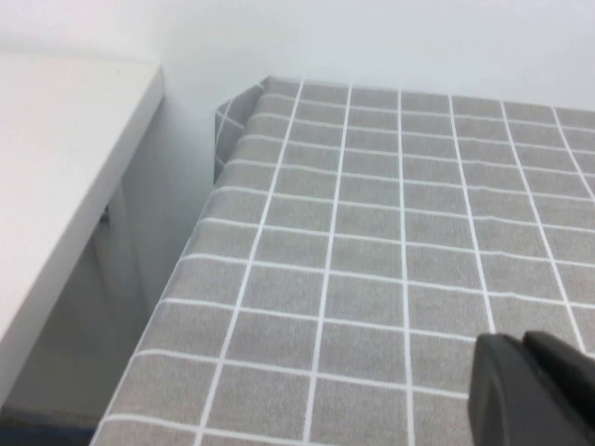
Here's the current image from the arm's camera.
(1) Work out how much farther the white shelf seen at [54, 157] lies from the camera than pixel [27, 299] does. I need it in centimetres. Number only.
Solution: 11.6
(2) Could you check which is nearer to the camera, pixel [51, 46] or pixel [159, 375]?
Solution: pixel [159, 375]
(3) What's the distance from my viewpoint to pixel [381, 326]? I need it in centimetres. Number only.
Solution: 31.9
